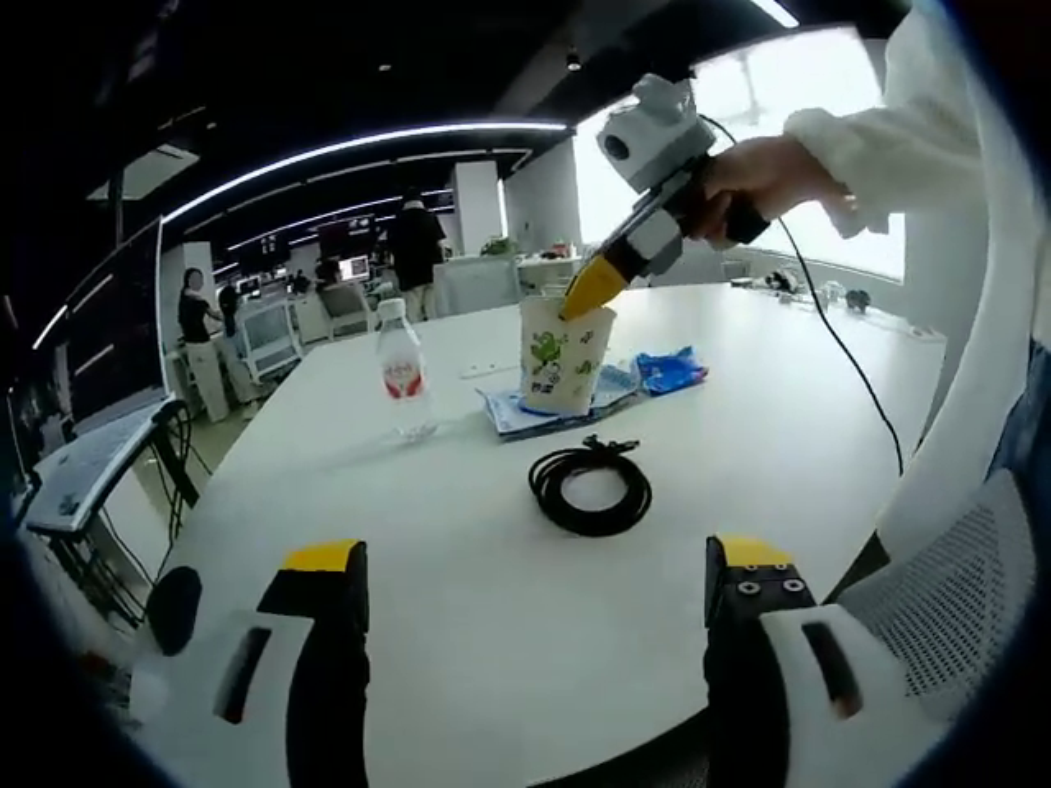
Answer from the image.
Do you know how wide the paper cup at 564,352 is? About 2.3in.
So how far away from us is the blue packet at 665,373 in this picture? It's 20.4in away.
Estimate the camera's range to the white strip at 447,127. 131.9in.
